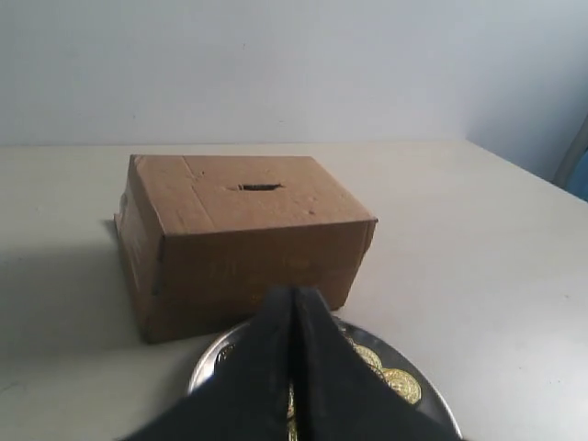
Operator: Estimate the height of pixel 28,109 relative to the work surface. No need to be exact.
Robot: approx. 49 mm
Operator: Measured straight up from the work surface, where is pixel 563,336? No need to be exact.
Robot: approx. 0 mm
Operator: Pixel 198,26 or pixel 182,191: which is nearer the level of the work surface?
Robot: pixel 182,191
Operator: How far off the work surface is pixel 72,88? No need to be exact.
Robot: approx. 79 mm
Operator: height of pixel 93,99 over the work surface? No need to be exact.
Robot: approx. 64 mm
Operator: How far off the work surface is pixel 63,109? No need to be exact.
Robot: approx. 50 mm
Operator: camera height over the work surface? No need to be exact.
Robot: approx. 289 mm
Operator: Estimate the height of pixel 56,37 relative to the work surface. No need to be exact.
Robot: approx. 141 mm
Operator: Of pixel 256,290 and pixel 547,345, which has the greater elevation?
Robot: pixel 256,290
